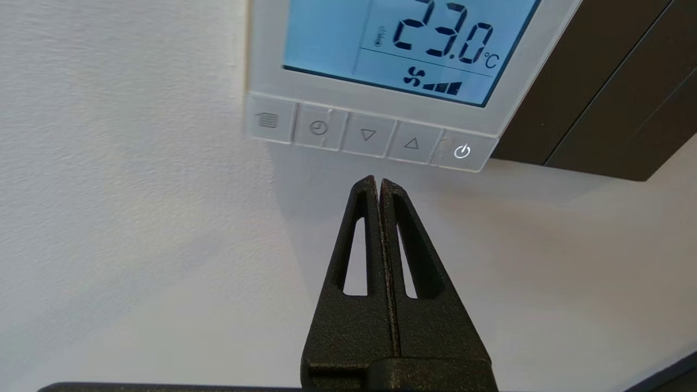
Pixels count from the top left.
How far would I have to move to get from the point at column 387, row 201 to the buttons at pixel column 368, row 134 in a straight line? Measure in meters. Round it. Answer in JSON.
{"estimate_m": 0.02}
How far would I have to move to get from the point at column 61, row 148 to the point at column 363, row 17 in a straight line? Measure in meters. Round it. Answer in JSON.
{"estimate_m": 0.12}
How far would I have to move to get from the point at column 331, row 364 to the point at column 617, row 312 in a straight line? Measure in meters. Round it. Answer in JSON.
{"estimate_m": 0.25}
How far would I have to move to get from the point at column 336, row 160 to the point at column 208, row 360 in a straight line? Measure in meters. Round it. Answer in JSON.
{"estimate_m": 0.18}
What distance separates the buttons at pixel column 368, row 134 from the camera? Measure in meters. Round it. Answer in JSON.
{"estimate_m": 0.11}
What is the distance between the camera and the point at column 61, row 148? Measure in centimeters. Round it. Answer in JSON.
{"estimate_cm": 13}
